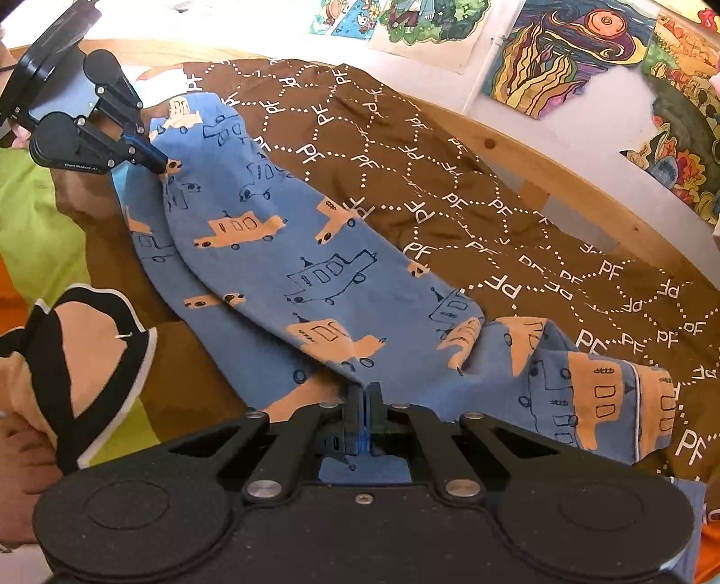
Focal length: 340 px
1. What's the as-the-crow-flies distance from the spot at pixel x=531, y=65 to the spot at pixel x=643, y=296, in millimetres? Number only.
465
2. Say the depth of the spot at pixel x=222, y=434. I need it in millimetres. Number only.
76
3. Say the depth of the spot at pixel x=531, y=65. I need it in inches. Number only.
19
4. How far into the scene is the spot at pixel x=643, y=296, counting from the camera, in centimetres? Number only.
33
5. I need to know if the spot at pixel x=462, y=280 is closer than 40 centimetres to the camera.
yes
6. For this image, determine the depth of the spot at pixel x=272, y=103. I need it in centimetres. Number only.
41
